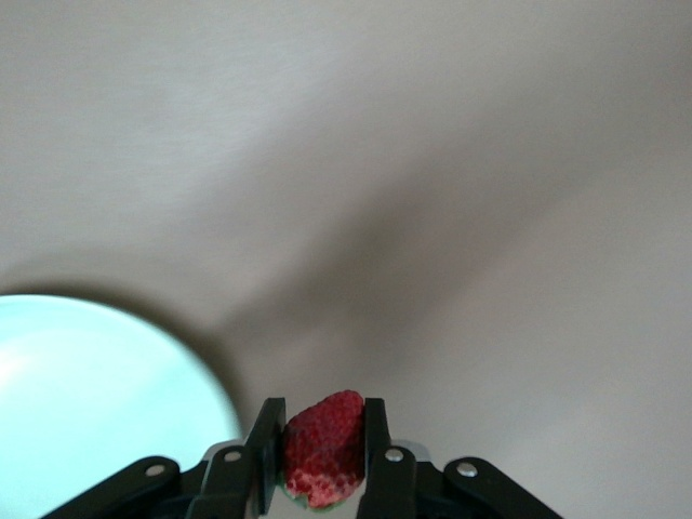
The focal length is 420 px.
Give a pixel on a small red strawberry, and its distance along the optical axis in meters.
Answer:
(321, 446), 0.129 meters

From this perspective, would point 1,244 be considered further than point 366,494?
Yes

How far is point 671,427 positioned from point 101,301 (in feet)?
1.328

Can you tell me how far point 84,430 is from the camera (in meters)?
0.248

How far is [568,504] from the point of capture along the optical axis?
12.63 inches

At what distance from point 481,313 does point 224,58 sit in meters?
0.208

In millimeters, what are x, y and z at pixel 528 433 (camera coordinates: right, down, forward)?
(128, 121, 298)

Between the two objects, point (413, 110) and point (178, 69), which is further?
point (413, 110)

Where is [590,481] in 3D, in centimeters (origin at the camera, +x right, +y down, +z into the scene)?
(18.5, 16.7, 31.8)

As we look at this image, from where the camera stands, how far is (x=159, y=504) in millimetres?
103

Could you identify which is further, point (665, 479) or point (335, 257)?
point (665, 479)

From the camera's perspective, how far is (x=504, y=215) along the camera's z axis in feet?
0.829

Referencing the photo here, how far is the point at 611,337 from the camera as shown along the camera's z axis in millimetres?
287

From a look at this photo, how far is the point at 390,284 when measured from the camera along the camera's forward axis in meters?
0.254

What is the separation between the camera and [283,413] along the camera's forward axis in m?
0.160

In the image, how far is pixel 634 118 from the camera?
24.7cm

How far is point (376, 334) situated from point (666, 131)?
0.216 meters

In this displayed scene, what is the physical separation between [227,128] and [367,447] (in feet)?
0.563
